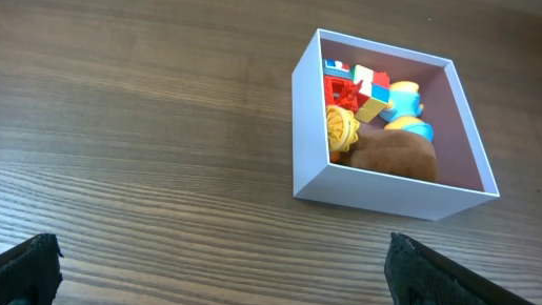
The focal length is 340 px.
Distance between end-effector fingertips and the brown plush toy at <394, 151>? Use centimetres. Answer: 32.4 cm
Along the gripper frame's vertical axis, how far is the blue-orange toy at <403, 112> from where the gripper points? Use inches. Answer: down 4.1 in
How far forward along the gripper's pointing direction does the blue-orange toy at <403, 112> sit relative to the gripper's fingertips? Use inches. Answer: 13.7 in
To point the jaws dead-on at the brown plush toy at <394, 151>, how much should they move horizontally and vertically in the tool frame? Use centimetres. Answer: right 18.1 cm / down 10.9 cm
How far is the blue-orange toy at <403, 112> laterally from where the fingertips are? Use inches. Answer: right 9.3 in
